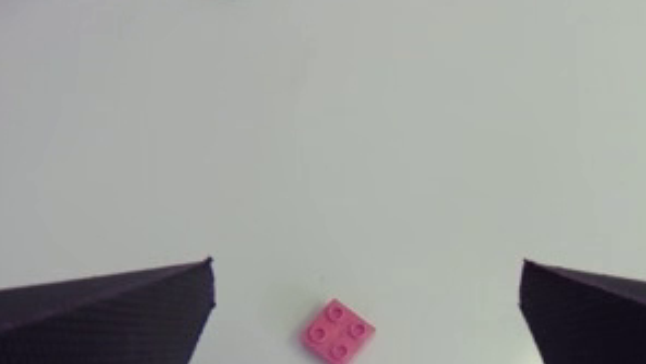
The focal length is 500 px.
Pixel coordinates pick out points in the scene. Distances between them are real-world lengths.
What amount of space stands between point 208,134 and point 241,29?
0.117 m

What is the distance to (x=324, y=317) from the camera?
0.923 ft

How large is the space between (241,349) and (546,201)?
9.22 inches

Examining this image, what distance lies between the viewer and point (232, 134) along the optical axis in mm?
372

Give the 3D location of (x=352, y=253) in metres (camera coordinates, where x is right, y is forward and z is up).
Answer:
(0.019, 0.321, -0.047)

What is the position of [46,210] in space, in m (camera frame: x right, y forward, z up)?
(-0.213, 0.341, -0.025)

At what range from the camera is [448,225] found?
0.329m

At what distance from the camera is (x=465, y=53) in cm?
41.1

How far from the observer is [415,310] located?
0.986ft

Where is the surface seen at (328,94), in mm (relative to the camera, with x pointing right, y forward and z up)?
(4, 388, 69)

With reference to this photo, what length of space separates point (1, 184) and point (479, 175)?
383mm

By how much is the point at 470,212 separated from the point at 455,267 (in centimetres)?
4.3

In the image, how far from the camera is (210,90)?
39.5cm

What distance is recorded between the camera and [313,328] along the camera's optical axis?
27.5 centimetres

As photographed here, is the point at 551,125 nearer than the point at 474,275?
No

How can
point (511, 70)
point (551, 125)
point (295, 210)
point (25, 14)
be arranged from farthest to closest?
point (25, 14) > point (511, 70) > point (551, 125) > point (295, 210)

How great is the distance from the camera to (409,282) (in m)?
0.310

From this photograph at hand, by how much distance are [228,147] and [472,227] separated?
0.610ft

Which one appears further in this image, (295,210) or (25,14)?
(25,14)

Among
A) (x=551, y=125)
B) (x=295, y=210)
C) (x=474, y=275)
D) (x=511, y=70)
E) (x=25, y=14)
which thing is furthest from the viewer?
(x=25, y=14)

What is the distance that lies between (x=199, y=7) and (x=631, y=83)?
420 mm

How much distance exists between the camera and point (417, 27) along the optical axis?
1.405ft
